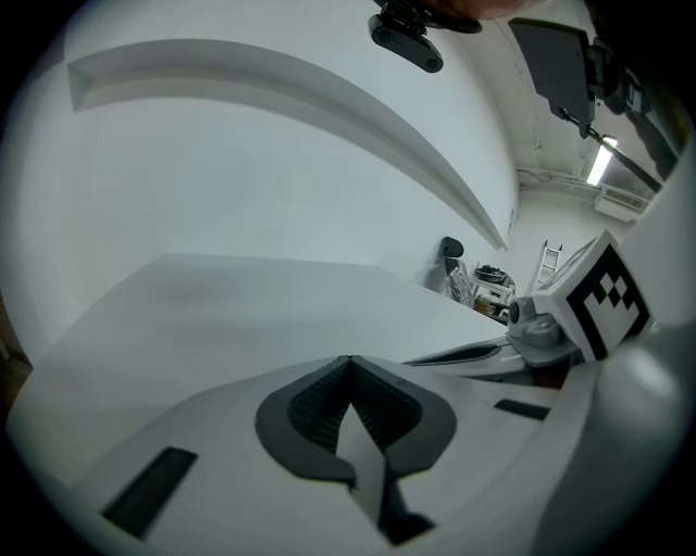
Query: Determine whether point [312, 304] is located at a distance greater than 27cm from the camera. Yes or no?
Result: yes
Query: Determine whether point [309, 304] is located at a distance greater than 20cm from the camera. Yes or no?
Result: yes
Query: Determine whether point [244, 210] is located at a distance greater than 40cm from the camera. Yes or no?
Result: yes
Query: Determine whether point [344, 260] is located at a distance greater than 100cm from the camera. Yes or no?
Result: no
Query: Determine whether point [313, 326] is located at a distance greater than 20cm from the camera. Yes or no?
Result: yes
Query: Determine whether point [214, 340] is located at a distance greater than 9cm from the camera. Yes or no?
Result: yes
